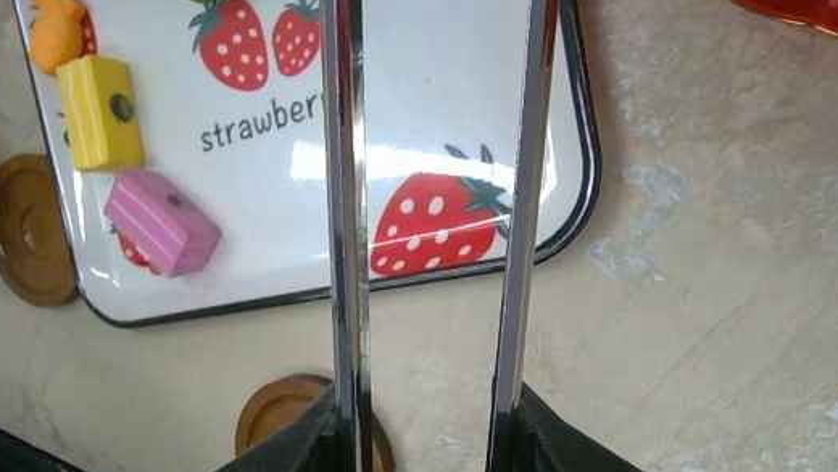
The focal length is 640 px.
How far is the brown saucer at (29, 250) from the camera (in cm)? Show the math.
Real size ~ 10.8 cm
Edge pixels: (8, 159), (43, 307)
Apparent size = sqrt((43 - 8)**2 + (307 - 159)**2) = 152 px
Depth = focal length * real size / apparent size = 640 * 10.8 / 152 = 45.5 cm
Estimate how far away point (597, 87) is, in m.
0.286
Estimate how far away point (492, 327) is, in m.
0.326
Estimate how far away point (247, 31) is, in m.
0.356
